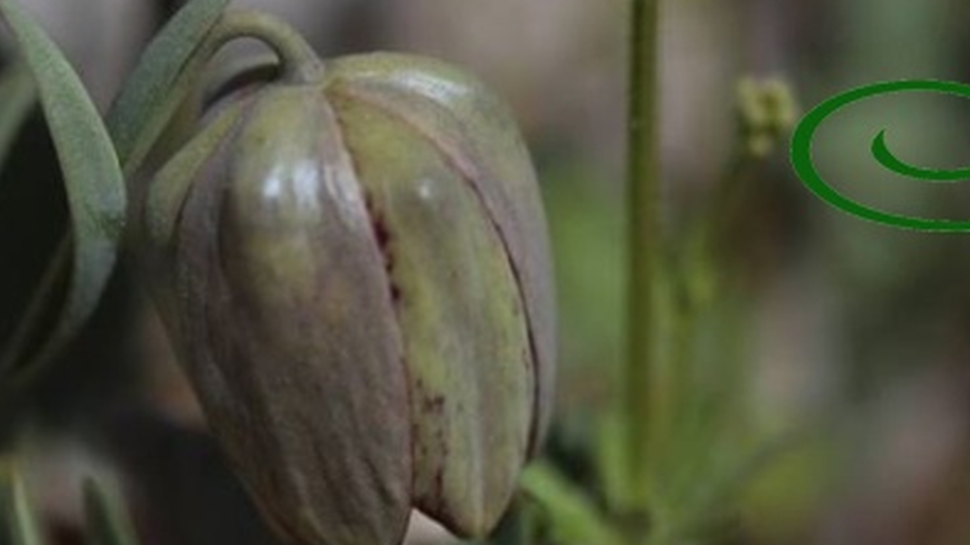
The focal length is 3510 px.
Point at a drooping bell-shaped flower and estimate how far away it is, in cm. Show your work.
Location: (359, 294)
Edge pixels: (285, 28), (398, 541)
Size in the image = sqrt((398 - 285)^2 + (541 - 28)^2) = 525 px
True size: about 2.9 cm
Depth = focal length * true size / size in the image = 3510 * 2.9 / 525 = 19.4 cm
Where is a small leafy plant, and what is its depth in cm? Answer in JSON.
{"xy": [307, 437], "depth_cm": 19.3}
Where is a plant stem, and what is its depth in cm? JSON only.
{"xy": [642, 284], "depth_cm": 22.0}
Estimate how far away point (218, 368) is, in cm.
19.3
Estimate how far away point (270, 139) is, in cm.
18.8
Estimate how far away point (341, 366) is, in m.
0.190
